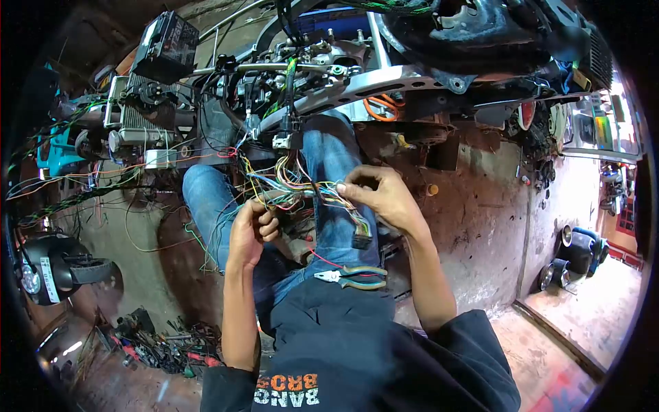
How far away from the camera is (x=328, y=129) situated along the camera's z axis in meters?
0.40

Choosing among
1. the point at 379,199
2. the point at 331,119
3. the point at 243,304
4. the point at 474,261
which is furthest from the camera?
the point at 474,261

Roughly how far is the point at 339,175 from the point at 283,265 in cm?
27.0

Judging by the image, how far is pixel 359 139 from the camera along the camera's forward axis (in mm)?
794

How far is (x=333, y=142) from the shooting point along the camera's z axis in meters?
0.38

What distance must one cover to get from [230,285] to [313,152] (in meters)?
0.29

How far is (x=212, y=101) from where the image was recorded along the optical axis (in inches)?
21.77

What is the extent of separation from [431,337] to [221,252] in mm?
450

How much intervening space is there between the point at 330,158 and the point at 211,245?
30.5 cm

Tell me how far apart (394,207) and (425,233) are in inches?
2.64

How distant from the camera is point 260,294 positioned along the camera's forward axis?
0.45 m

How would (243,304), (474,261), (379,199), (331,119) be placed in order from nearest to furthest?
(379,199) < (243,304) < (331,119) < (474,261)

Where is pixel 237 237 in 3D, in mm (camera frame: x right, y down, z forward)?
(-151, 49, 320)

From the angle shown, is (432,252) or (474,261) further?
(474,261)

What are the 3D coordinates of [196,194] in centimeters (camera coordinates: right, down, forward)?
(-27.5, -2.6, 37.1)

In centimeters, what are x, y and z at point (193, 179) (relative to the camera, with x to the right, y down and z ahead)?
(-28.5, -5.8, 37.2)

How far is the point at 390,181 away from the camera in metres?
0.31

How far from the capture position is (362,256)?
447 millimetres

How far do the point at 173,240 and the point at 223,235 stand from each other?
2.386 feet

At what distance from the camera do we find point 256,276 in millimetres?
459

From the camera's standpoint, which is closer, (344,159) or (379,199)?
(379,199)

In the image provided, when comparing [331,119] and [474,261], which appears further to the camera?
[474,261]

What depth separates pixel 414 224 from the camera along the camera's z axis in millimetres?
297
